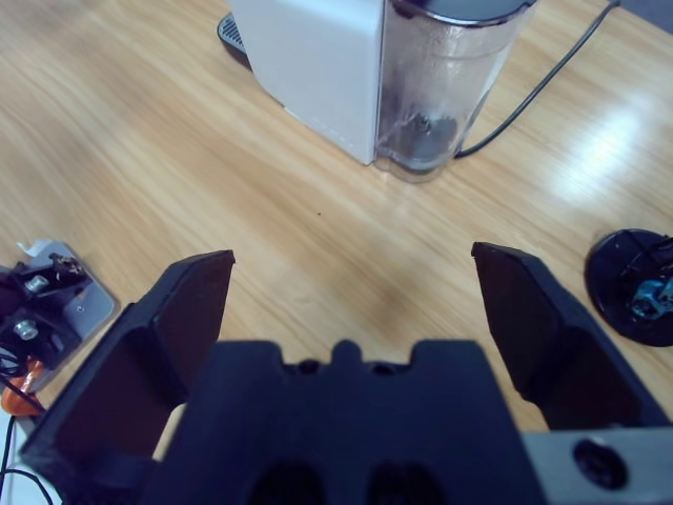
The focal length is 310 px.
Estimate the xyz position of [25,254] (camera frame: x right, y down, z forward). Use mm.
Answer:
(-336, -14, 320)

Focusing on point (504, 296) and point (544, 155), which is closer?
point (504, 296)

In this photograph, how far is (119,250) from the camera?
1.041 feet

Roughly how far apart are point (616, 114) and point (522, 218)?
0.603 ft

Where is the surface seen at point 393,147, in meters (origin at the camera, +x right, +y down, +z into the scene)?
(0.046, -0.113, 0.295)

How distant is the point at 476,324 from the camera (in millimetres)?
283

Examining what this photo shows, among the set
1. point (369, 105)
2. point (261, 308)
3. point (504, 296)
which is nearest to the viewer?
point (504, 296)

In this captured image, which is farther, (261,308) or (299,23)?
(261,308)

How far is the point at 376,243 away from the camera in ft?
1.02

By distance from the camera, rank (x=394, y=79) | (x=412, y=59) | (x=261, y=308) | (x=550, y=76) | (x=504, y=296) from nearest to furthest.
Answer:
(x=504, y=296), (x=412, y=59), (x=394, y=79), (x=261, y=308), (x=550, y=76)

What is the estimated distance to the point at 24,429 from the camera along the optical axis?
272 millimetres

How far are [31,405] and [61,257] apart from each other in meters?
0.14

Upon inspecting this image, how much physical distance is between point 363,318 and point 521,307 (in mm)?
203

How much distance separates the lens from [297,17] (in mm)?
236

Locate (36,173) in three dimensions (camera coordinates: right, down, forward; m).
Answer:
(-0.357, -0.109, 0.351)

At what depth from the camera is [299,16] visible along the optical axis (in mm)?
234

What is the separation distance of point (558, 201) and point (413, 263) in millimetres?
164

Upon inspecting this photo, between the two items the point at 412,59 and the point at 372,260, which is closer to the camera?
the point at 412,59

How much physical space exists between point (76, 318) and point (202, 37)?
37.4 cm

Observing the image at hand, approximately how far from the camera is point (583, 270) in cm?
29.5

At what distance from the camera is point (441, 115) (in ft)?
0.79

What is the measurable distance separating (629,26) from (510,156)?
11.16 inches

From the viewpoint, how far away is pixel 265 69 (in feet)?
1.08
